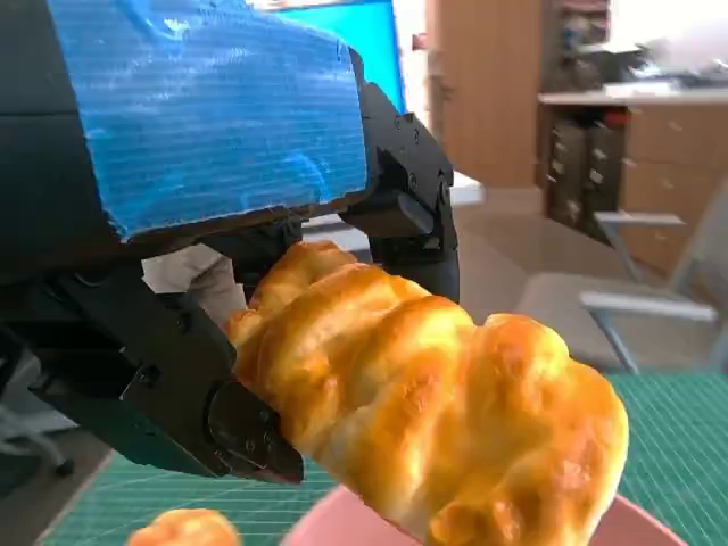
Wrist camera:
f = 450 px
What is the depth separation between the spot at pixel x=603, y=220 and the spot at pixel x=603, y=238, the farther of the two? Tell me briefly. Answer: The spot at pixel x=603, y=238 sits 5 feet further back.
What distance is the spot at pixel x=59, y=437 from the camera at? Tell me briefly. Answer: I'd estimate 5 feet.
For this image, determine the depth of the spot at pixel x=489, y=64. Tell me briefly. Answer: 12 feet or so.
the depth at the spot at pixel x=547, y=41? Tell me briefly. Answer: 11 feet.
